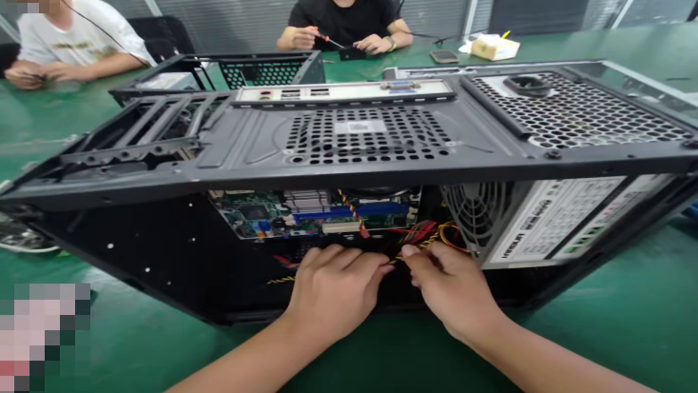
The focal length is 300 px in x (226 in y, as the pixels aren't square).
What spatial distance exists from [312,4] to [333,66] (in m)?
0.408

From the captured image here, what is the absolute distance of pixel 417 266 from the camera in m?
0.284

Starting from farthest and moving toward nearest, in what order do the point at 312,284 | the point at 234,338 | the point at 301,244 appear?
the point at 301,244, the point at 234,338, the point at 312,284

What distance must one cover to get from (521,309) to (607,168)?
0.809 ft

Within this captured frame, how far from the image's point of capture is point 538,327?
0.302m

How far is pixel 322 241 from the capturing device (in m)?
0.409

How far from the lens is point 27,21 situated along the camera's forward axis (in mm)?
1242

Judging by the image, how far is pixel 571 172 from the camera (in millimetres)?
138

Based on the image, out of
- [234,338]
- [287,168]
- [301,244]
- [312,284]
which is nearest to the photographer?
[287,168]

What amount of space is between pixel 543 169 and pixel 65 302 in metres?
0.520

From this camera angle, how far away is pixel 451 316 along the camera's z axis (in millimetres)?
246

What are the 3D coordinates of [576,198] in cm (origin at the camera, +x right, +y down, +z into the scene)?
(12.4, 0.1, 16.2)

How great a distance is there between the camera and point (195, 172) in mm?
140

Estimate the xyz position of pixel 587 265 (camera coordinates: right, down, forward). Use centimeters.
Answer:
(17.6, 6.7, 21.5)

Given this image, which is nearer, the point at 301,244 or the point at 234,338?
the point at 234,338

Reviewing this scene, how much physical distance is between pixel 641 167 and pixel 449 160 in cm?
8.8

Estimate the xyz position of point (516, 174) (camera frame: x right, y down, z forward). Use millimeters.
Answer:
(77, -13, 138)

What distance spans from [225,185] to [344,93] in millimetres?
143

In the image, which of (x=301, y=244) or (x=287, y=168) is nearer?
(x=287, y=168)

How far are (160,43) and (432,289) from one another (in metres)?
2.239

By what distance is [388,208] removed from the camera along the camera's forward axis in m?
0.368

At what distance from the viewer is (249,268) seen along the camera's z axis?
38.2 centimetres
